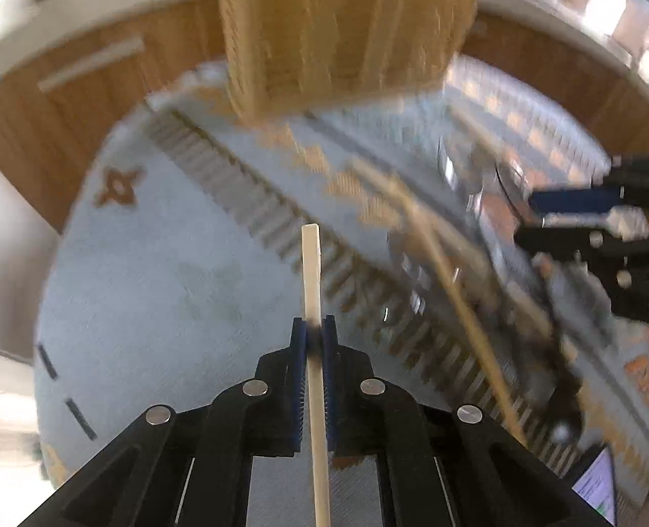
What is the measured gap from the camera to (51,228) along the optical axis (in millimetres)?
395

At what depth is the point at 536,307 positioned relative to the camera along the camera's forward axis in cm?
16.2

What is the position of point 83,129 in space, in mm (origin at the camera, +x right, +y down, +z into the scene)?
(-312, -171, 283)

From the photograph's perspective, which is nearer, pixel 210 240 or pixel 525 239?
pixel 525 239

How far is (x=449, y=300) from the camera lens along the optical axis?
0.521 feet

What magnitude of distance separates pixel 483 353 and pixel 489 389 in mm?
20

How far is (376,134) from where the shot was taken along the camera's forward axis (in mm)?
202

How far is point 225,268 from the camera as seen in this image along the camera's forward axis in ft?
0.504

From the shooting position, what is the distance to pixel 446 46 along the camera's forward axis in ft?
0.609

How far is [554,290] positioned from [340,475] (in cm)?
17.5

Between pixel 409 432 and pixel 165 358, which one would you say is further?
pixel 165 358

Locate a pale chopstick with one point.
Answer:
[313,279]

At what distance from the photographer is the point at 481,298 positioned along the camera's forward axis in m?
0.161

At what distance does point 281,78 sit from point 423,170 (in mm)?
111

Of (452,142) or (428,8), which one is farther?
(452,142)

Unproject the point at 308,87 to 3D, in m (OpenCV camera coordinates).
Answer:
(-0.010, -0.116, 0.181)

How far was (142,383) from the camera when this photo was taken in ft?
0.410

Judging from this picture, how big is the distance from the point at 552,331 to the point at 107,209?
11.53 inches
